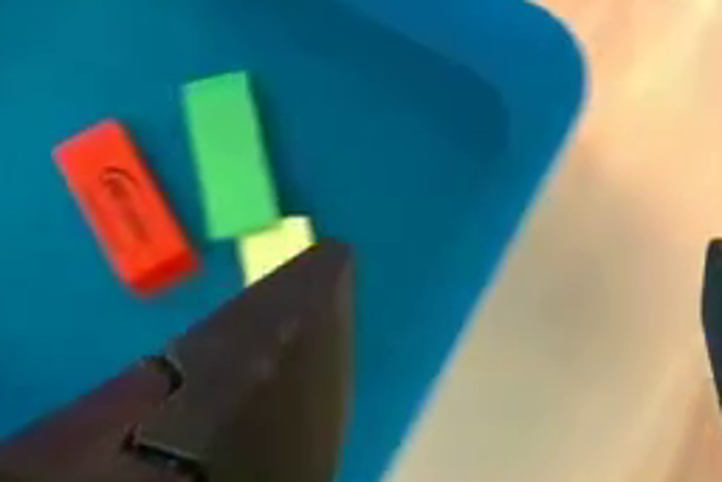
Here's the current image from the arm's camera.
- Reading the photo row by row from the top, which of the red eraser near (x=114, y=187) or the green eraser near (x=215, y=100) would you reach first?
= the green eraser
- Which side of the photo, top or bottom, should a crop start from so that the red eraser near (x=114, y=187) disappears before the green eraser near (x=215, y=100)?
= bottom
